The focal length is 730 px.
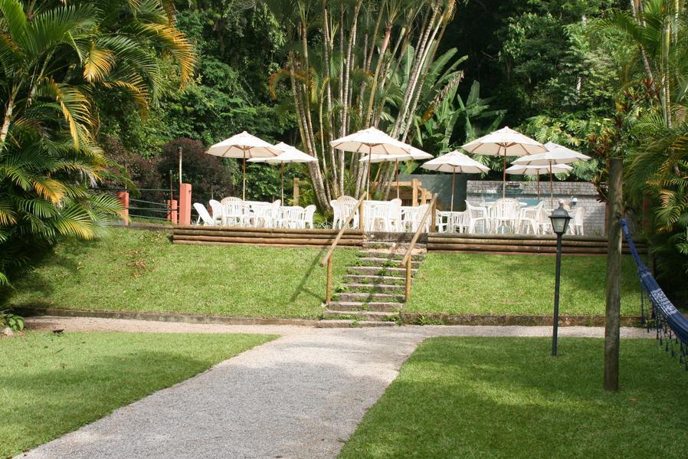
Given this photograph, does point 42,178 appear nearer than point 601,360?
No

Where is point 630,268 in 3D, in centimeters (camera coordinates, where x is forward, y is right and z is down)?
(1326, 520, 71)

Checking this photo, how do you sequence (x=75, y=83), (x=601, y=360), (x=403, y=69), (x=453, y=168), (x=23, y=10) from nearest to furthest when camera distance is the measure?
(x=601, y=360) < (x=23, y=10) < (x=75, y=83) < (x=453, y=168) < (x=403, y=69)

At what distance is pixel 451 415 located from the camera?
5.60 metres

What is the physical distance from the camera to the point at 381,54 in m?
19.6

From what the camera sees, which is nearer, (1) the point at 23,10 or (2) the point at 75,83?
(1) the point at 23,10

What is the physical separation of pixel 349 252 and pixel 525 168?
22.8 ft

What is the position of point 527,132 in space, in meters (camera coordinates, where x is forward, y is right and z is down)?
(25.37, 6.36, -3.37)

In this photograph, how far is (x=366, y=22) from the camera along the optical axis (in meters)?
20.3

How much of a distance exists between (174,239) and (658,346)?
10280mm

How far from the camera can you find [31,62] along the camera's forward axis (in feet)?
34.2

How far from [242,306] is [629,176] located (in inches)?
261

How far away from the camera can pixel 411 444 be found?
4872 millimetres

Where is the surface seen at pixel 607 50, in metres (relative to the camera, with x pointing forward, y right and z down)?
(24.01, 8.62, -5.87)

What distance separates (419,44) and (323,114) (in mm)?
3297

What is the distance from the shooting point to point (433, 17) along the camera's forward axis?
20.1 meters

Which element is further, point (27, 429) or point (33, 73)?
point (33, 73)

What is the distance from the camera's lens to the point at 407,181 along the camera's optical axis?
21.4 metres

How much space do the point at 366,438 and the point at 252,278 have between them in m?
8.92

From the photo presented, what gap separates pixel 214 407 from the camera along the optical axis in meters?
5.99

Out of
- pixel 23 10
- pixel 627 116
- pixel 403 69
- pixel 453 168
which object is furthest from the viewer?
pixel 403 69

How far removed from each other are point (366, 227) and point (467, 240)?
2719mm

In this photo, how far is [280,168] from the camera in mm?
31474
